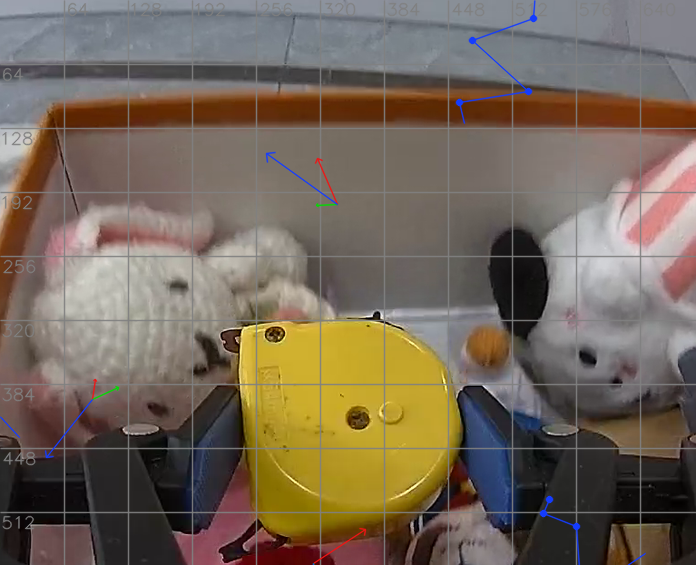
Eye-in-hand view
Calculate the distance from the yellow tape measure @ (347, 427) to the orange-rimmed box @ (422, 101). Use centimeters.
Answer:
11.0
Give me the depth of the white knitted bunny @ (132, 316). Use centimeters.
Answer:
15.9
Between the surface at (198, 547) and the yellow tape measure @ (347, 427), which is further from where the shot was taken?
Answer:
surface at (198, 547)
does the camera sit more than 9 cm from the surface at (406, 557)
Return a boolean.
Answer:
true
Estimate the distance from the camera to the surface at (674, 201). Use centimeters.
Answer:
19.2
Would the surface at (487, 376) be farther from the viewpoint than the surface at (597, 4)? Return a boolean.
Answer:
false
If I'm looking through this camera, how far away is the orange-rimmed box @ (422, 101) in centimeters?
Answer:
19.8
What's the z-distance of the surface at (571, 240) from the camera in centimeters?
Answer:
22.0
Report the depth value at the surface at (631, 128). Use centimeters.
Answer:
21.1
